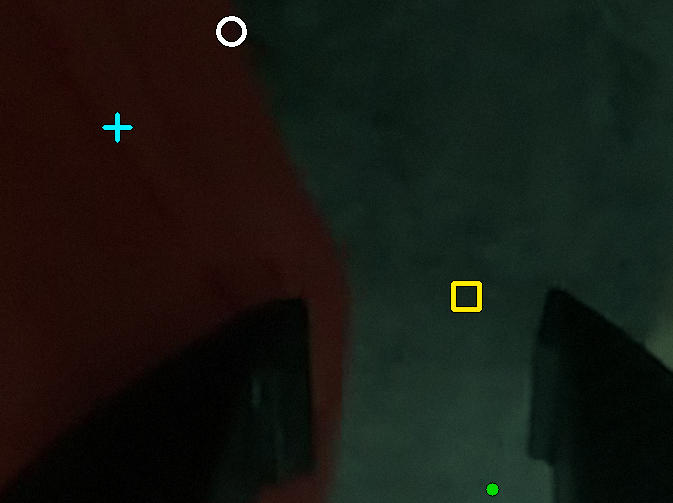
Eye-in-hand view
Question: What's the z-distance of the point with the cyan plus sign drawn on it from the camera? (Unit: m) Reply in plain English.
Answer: The point with the cyan plus sign drawn on it is at a depth of 0.12 m.

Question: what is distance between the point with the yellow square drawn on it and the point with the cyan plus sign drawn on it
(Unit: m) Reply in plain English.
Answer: Taking depth into account, the point with the yellow square drawn on it and the point with the cyan plus sign drawn on it are 0.06 m apart.

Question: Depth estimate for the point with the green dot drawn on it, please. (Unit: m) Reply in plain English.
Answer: The range from the camera to the point with the green dot drawn on it is 0.17 m.

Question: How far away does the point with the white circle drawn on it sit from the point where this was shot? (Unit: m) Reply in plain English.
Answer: The depth of the point with the white circle drawn on it is 0.12 m.

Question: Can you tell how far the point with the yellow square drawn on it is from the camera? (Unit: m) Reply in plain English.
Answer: Seen from the camera, the point with the yellow square drawn on it lies at a depth of 0.15 m.

